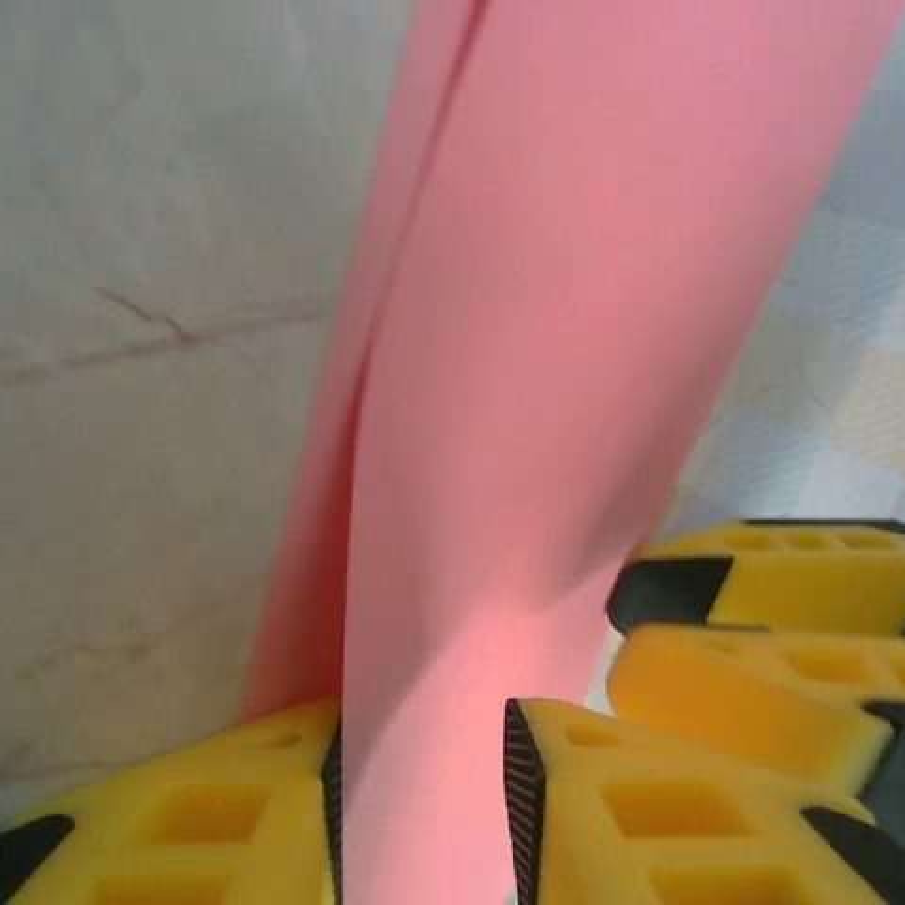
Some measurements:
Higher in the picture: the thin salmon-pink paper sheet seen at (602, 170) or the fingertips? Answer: the thin salmon-pink paper sheet seen at (602, 170)
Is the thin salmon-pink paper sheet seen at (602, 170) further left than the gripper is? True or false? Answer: false
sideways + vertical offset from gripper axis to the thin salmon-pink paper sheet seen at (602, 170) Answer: 2.0cm to the right / 6.4cm up
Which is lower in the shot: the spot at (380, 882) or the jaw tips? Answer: the spot at (380, 882)
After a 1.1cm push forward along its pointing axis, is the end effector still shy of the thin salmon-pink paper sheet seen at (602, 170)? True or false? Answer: true
